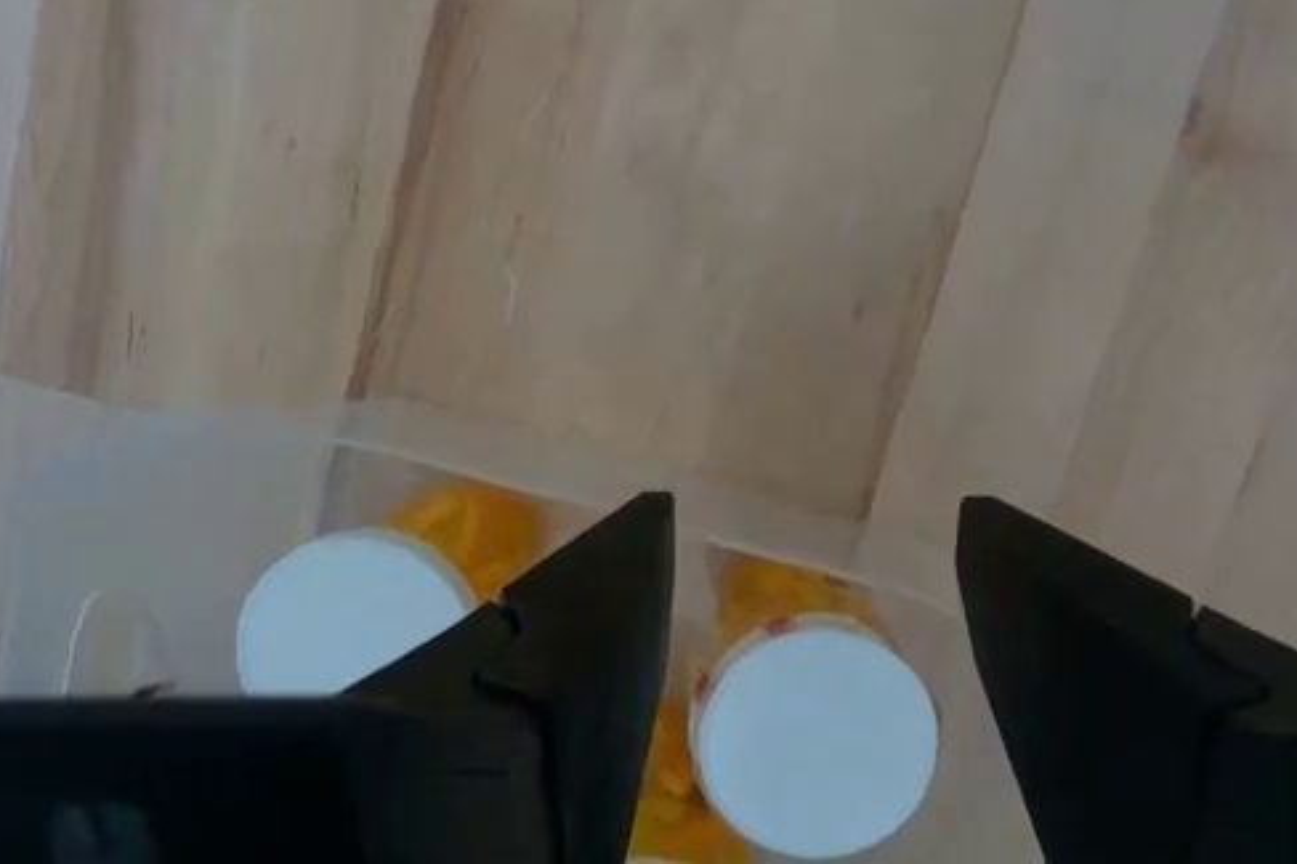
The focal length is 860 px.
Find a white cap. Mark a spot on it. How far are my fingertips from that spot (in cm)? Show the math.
Where the fingertips would meet: pixel (830, 544), depth ≈ 11.0 cm
White cap: pixel (362, 594), depth ≈ 15.5 cm
Forward = object depth − fingertip depth = 15.5 − 11.0 = 4.5 cm
Right of the fingertips ≈ -8.0 cm
Down from the fingertips ≈ 1.7 cm
Straight-line distance = √(forward² + right² + down²) = √(4.5² + (-8.0)² + 1.7²) = 9.3 cm
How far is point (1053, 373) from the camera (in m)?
0.22
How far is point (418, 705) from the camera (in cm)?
5.8
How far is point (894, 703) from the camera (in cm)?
15.9
